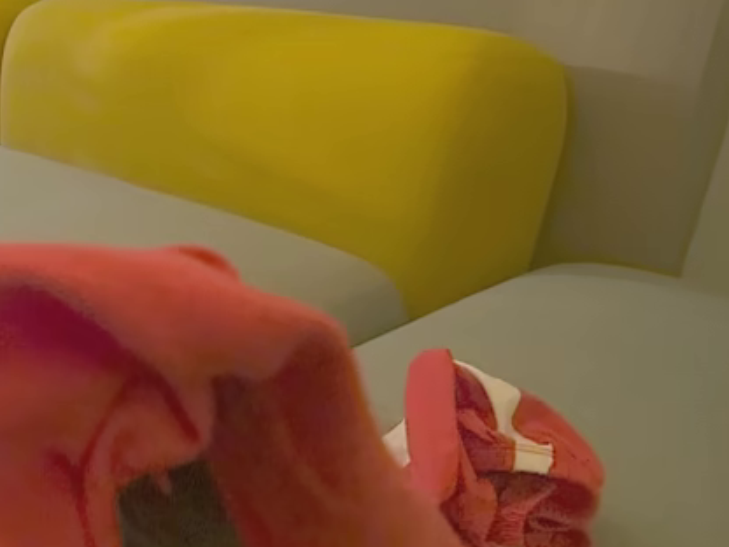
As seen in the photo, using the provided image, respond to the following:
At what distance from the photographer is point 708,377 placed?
3.235 feet

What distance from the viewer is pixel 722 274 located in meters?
1.642

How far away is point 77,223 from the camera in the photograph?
3.871 ft

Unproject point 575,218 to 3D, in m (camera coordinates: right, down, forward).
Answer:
(0.322, -0.088, 1.521)

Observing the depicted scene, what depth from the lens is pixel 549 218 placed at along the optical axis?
1538 millimetres

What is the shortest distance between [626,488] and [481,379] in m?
0.182

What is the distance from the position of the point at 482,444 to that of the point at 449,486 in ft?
0.151

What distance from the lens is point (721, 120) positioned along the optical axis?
1.554 m

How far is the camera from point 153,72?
61.37 inches

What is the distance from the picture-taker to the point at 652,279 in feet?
4.512

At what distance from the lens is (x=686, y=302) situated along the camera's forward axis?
4.055ft

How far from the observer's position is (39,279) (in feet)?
0.238

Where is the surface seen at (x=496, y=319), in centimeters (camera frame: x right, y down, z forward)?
(14.5, 5.4, 107.8)

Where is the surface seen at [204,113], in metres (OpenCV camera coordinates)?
(-0.280, -0.285, 1.509)
